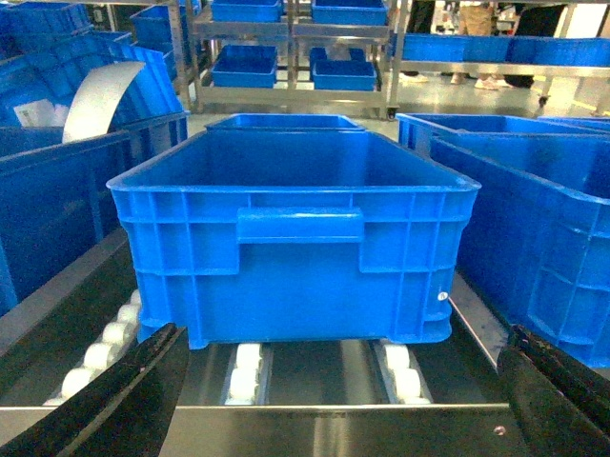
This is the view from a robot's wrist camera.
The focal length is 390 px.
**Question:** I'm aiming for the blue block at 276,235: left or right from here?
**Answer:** left

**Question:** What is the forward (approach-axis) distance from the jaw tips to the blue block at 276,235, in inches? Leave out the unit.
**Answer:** 7.6

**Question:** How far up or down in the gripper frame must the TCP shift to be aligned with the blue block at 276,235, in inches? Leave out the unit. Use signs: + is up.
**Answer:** -3.4

